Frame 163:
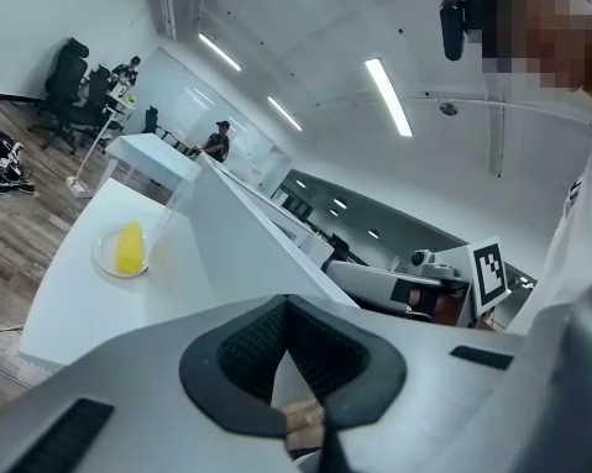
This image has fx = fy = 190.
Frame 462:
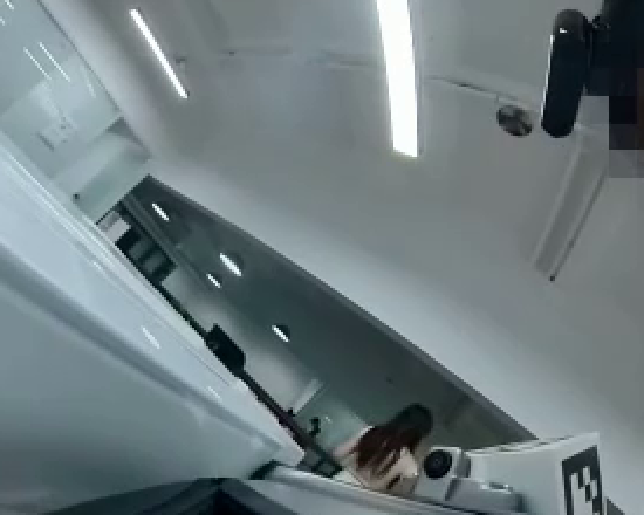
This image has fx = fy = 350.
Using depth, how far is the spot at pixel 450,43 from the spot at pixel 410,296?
2.11 m.
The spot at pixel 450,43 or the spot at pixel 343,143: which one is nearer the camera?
The spot at pixel 450,43.
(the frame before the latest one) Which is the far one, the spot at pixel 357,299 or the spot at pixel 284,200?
The spot at pixel 284,200.
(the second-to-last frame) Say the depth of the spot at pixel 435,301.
0.17 m.
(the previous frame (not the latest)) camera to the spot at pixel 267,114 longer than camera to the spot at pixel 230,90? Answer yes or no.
Yes.
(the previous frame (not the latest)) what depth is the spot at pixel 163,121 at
3.54 m.
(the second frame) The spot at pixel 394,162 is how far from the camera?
3.76 m.
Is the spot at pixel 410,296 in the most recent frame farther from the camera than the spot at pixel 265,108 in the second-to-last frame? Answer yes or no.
No.
